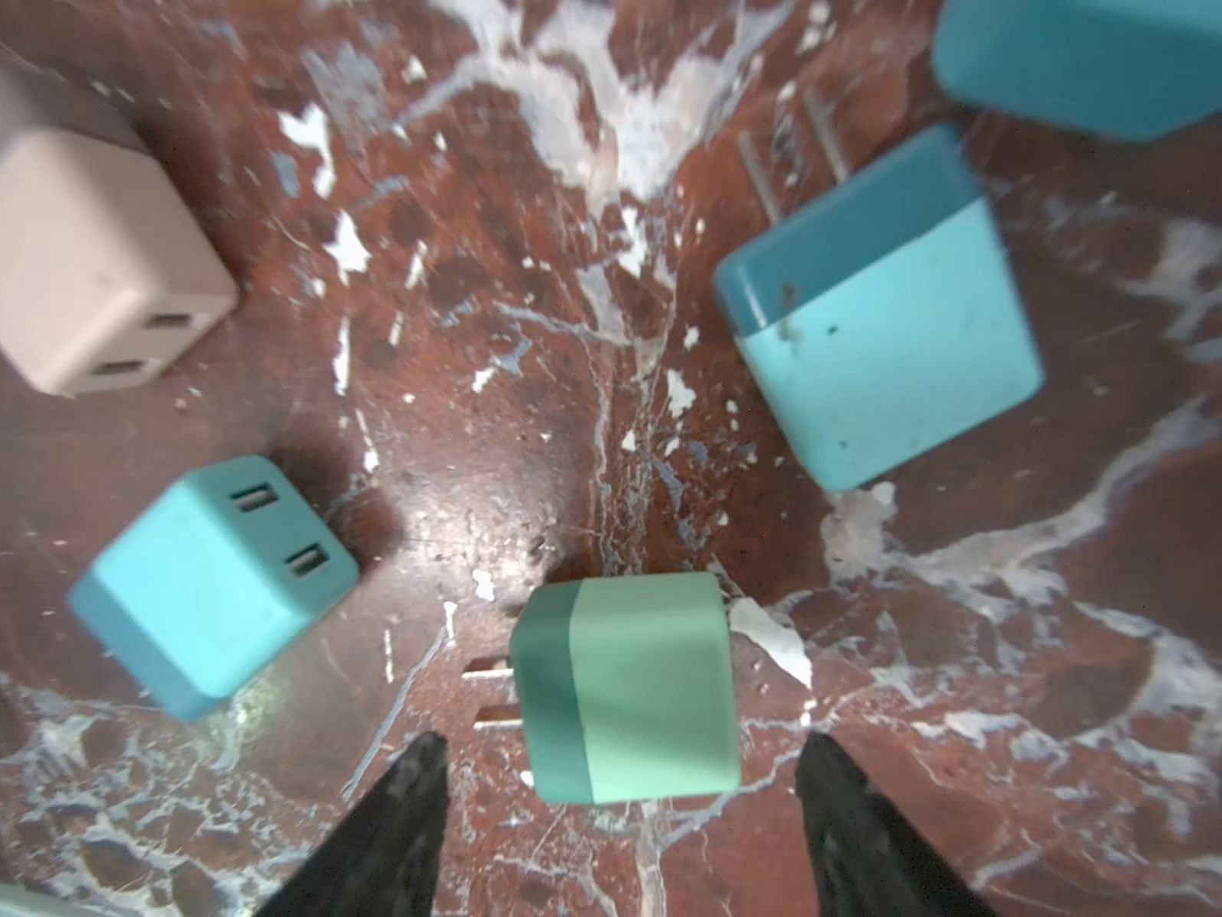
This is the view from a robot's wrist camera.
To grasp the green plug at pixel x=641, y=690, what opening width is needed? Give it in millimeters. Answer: I'd put it at 45mm.
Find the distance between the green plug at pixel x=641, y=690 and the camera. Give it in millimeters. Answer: About 108mm.
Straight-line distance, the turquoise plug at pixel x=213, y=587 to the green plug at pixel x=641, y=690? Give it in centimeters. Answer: Roughly 9.5cm.
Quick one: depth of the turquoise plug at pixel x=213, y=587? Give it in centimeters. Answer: Its depth is about 11.3cm.
